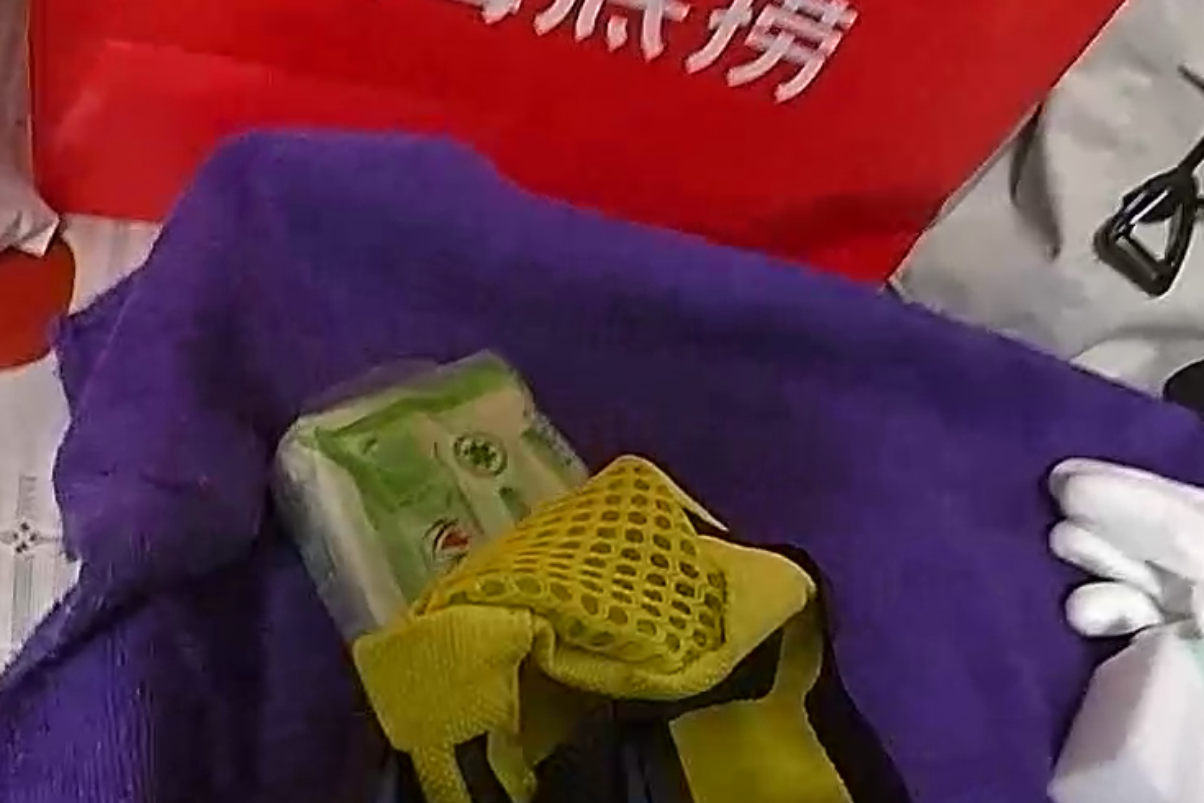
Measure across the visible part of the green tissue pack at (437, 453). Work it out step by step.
Physical size ~ 5.3 cm
Endpoints: (301, 552), (527, 388)
Size in pixels = sqrt((527 - 301)**2 + (552 - 388)**2) = 279 px
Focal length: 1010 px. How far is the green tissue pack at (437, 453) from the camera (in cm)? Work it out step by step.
Depth = focal length * physical size / size in pixels = 1010 * 5.3 / 279 = 19.2 cm
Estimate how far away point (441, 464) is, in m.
0.178
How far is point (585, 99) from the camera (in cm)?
19.9
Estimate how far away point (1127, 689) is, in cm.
22.3
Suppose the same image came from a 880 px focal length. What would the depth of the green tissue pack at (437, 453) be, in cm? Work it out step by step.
Depth = focal length * physical size / size in pixels = 880 * 5.3 / 279 = 16.7 cm
